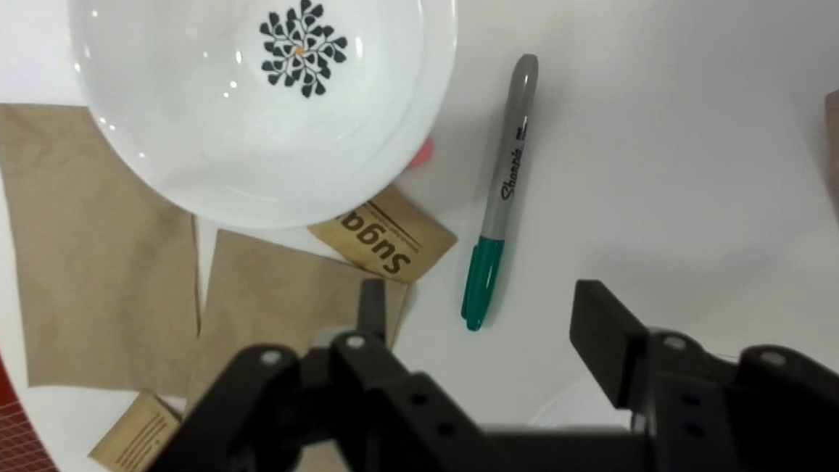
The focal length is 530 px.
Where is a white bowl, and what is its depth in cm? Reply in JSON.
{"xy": [254, 125], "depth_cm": 25.8}
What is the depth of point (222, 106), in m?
0.252
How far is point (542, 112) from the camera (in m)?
0.252
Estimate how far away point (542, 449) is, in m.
0.092
